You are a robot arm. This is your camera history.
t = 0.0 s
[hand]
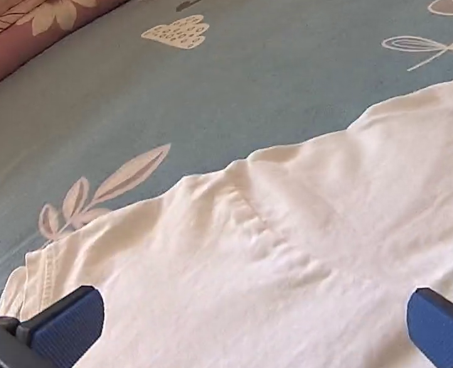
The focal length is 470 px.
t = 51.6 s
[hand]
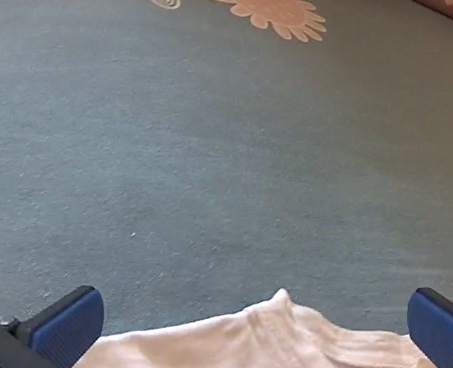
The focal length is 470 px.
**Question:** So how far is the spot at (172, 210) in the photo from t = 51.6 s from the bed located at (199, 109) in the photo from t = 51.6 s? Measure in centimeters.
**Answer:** Looks like 9.9 centimeters.

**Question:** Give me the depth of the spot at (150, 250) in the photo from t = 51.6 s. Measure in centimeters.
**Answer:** Around 25.4 centimeters.

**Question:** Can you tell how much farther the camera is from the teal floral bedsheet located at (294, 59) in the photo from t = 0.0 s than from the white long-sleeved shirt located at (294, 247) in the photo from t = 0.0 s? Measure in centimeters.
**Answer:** 15.9 centimeters farther.

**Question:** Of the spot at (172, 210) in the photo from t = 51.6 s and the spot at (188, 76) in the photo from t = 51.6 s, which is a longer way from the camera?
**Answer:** Looks like the spot at (188, 76) in the photo from t = 51.6 s.

